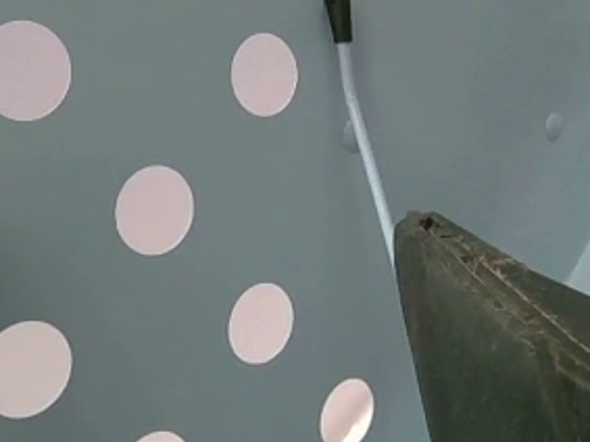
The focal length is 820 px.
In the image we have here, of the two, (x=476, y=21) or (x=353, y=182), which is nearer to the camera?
(x=353, y=182)

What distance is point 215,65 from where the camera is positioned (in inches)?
7.31

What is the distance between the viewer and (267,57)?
195 mm

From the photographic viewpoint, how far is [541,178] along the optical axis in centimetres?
26.9

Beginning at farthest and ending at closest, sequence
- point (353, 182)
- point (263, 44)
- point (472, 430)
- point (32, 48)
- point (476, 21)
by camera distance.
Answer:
point (476, 21) > point (353, 182) > point (263, 44) > point (32, 48) > point (472, 430)

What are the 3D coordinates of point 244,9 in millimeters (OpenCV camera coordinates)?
(-12, -50, 189)

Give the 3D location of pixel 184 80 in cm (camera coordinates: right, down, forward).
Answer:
(-2.5, -3.2, 18.1)

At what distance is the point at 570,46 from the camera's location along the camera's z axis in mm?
276

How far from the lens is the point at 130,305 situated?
18.0cm

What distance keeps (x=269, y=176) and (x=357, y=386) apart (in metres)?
0.067

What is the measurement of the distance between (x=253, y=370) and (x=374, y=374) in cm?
4.2

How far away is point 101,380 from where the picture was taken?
17.8 cm

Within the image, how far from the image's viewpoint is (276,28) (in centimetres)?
19.5

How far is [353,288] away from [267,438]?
44 mm

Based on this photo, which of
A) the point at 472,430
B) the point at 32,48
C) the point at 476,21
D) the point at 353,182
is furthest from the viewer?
the point at 476,21

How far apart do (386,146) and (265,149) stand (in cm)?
4.1

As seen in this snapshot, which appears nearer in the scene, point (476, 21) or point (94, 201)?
point (94, 201)

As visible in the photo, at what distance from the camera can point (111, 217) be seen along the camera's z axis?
174mm

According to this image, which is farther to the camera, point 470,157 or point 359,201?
point 470,157

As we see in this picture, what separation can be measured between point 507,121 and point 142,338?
0.442 ft

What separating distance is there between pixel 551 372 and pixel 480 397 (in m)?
0.024

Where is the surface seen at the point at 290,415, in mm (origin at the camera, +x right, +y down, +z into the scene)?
(-2, 49, 216)

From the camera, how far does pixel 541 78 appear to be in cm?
26.6
